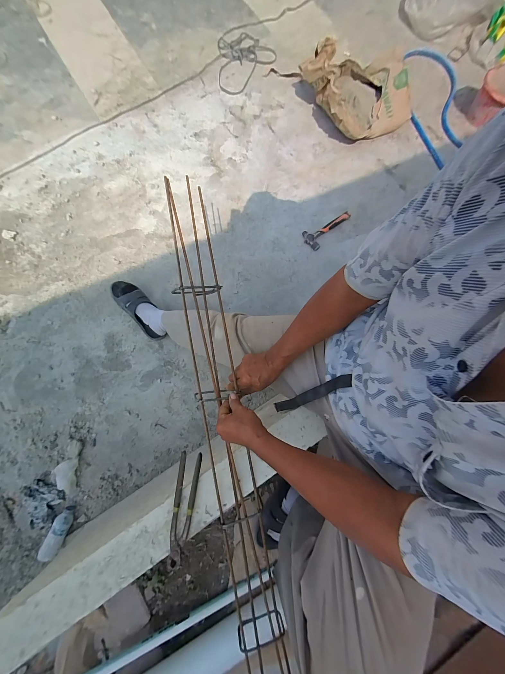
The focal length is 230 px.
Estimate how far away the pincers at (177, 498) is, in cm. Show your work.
Endpoints: (186, 451), (168, 567)
Physical size ≈ 26.0 cm
Apparent size = √((186 - 168)² + (567 - 451)²) = 117 px
Depth = focal length × physical size / apparent size = 230 × 26.0 / 117 = 51.1 cm
